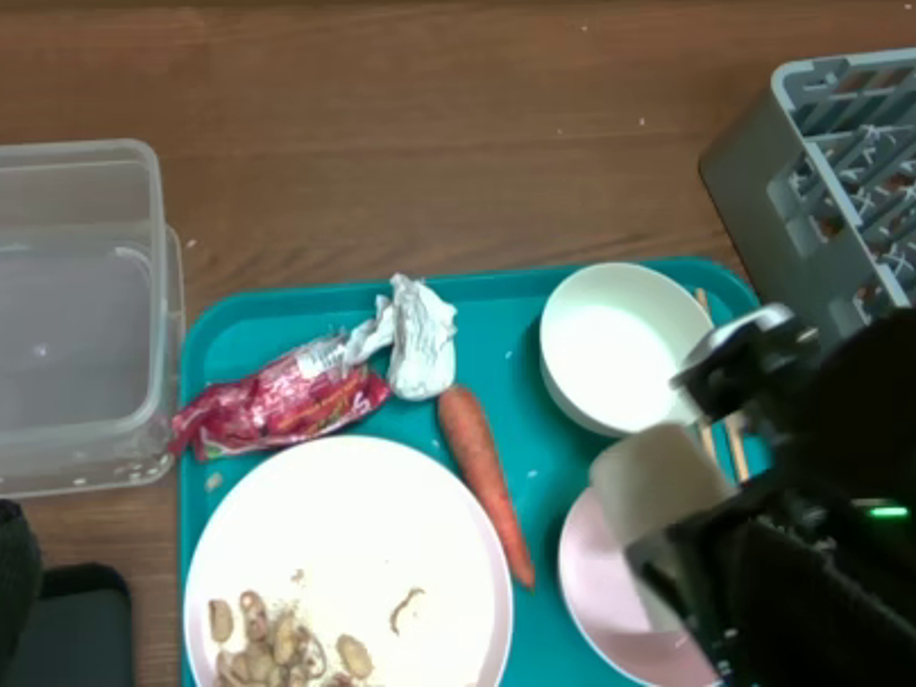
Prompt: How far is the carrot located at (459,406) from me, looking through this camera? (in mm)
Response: 470 millimetres

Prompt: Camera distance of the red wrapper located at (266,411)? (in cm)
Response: 46.3 centimetres

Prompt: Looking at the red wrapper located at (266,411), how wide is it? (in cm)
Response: 4.9 centimetres

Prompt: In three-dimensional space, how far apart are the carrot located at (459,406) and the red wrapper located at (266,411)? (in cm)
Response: 12.2 centimetres

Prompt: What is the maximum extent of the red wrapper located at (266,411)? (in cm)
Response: 13.0 centimetres

